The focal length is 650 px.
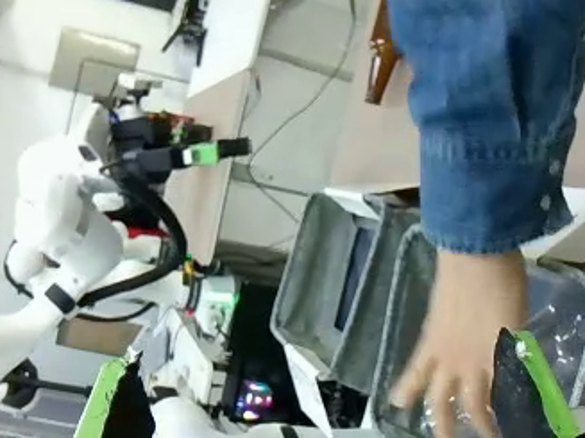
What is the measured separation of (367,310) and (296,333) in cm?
28.7

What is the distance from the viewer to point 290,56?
9.008ft

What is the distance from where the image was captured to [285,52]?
2741 millimetres

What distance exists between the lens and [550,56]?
0.32m

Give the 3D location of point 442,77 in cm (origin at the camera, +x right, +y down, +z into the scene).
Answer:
(8.3, -7.8, 34.8)

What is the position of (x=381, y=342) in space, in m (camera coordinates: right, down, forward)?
(0.095, 0.131, 0.678)

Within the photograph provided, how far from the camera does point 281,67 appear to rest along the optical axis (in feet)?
8.98

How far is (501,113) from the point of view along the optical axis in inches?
13.39

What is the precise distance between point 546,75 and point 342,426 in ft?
2.05

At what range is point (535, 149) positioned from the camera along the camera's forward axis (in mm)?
346

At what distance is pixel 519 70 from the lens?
0.33 m

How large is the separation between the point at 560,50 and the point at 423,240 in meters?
0.36

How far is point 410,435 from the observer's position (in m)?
0.67

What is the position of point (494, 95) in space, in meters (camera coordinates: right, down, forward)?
(0.109, -0.066, 0.335)

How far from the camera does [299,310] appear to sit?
100.7 cm

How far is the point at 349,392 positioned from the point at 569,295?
0.37 metres

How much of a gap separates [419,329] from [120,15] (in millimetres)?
5032
